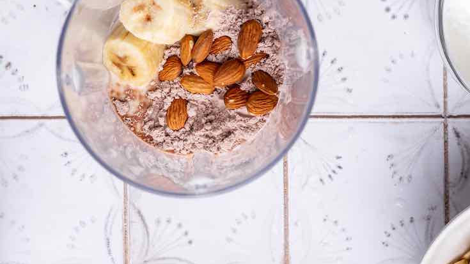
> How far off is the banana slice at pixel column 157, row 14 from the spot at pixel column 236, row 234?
about 15.9 centimeters
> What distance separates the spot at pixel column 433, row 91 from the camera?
about 58.5 centimeters
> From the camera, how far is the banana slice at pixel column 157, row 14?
about 51.9 centimeters
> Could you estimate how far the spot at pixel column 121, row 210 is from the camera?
about 58.7 centimeters
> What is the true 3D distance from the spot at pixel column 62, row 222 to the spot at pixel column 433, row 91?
about 25.1 centimeters
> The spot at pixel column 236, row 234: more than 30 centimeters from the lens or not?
yes
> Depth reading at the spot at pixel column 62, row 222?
about 58.7 centimeters
